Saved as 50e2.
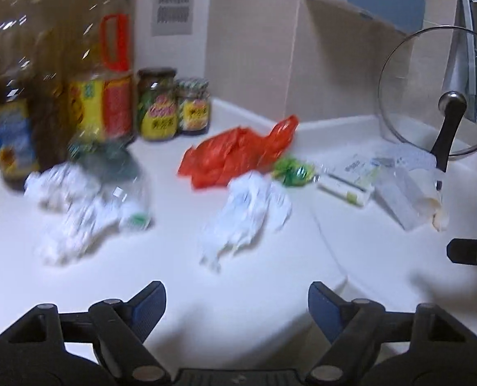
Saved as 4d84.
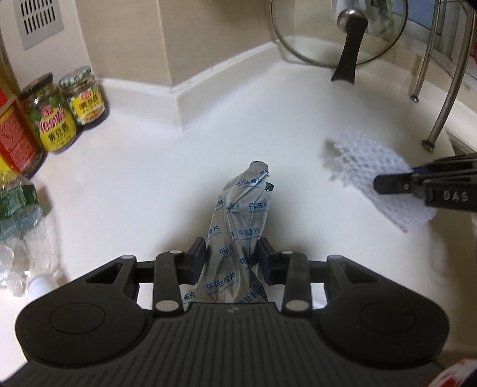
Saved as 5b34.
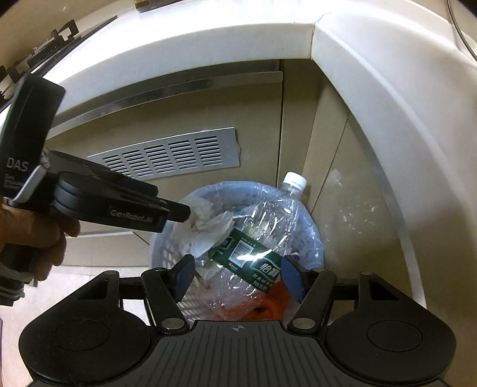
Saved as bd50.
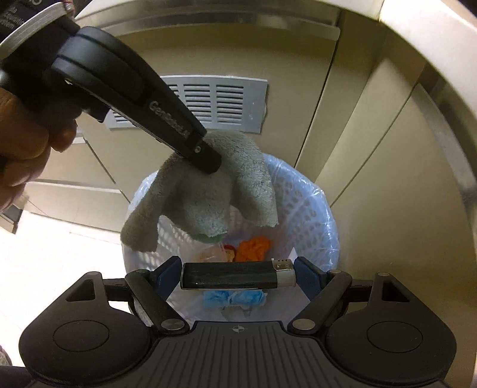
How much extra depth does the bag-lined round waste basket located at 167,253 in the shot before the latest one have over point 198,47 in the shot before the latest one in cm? 14.8cm
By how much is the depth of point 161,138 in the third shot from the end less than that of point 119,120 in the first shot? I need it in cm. 17.6cm
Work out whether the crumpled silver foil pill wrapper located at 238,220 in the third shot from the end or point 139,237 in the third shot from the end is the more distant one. Point 139,237 in the third shot from the end
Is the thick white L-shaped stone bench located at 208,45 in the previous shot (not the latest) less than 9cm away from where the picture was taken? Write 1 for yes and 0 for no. 0
